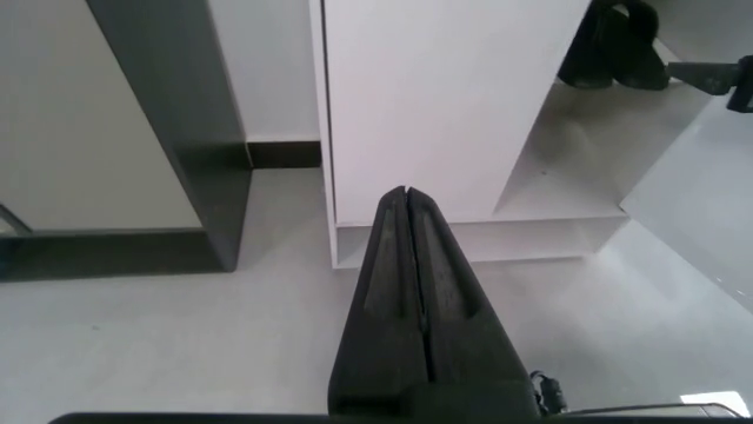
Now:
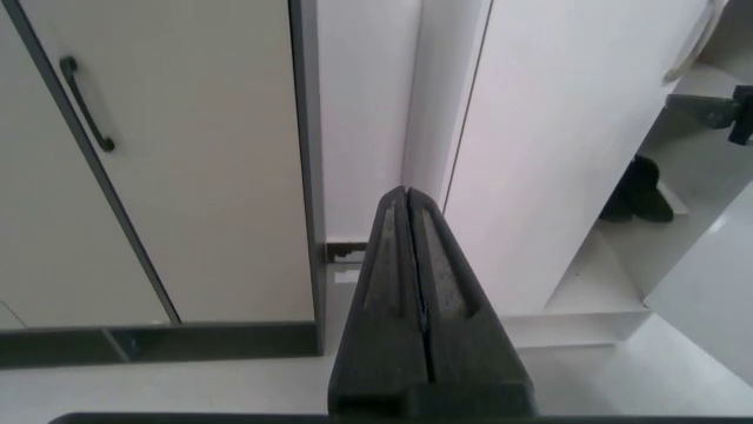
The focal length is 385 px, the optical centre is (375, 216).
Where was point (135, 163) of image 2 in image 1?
out of view
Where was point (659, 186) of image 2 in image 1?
[655, 42]
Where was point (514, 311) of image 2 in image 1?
[458, 217]
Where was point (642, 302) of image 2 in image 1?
[619, 205]
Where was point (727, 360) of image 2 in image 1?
[713, 271]
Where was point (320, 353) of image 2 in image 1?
[228, 268]
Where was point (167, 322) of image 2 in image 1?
[11, 230]
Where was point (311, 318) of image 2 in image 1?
[197, 224]
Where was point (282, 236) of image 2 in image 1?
[103, 103]
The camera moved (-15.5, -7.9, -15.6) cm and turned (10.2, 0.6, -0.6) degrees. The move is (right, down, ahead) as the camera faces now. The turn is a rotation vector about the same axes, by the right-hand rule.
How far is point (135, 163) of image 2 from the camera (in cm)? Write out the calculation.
Match in image 1: out of view, so can't triangulate
Depth by eye: about 49.3 cm
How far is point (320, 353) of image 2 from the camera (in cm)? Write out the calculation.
Match in image 1: (228, 268)
Lens distortion: small
Corrected for the turn = (228, 268) rotated by (-10.2, -0.6, 0.6) degrees = (216, 339)
Parallax in x = 216 - 320 = -104 px
Pixels from centre = 216 - 375 = -159 px
Depth = (focal length * move right - pixels from centre * move ahead) / parallax = (385 * (-15.5) - (-159) * (-15.6)) / (-104) = (-5967.5 - 2480.4) / (-104) = -8447.9 / (-104) = 81.2 cm
